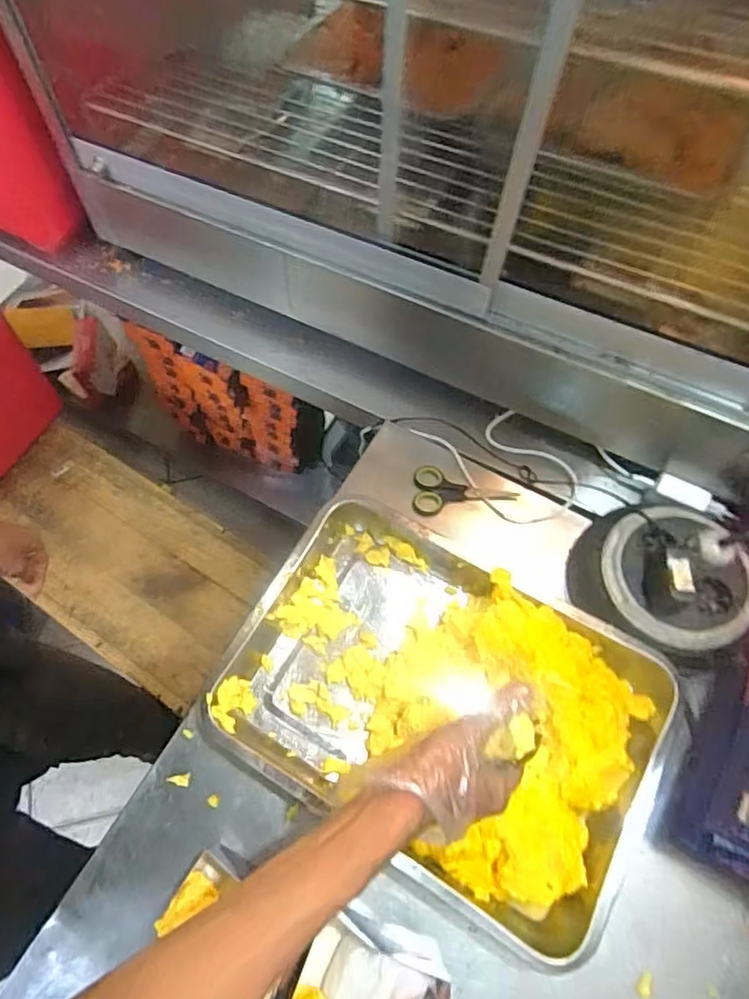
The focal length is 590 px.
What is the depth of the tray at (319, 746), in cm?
56.9
